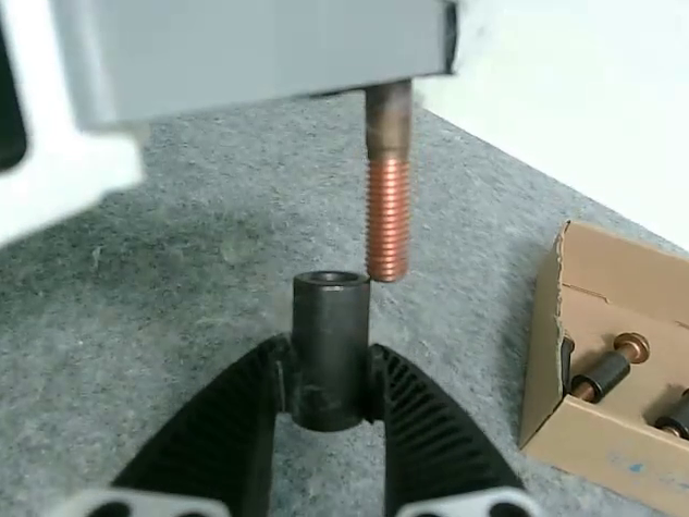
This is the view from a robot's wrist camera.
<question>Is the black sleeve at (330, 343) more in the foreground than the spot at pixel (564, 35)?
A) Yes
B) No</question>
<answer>A) Yes</answer>
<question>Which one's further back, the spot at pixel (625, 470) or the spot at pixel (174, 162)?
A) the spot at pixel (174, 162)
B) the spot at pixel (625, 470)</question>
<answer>A) the spot at pixel (174, 162)</answer>
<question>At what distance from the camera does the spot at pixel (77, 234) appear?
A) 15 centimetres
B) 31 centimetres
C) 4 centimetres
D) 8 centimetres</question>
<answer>B) 31 centimetres</answer>
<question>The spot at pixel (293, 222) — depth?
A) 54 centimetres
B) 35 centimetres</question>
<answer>B) 35 centimetres</answer>
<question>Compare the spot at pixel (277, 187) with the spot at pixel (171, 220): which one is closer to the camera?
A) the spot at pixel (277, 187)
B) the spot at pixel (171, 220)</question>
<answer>B) the spot at pixel (171, 220)</answer>
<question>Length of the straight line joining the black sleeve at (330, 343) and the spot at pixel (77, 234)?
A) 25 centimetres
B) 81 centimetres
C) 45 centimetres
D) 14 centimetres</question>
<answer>A) 25 centimetres</answer>
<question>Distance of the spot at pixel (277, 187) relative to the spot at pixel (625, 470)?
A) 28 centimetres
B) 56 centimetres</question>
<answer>A) 28 centimetres</answer>
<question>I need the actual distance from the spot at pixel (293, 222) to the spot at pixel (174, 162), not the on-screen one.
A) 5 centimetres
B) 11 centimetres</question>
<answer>B) 11 centimetres</answer>
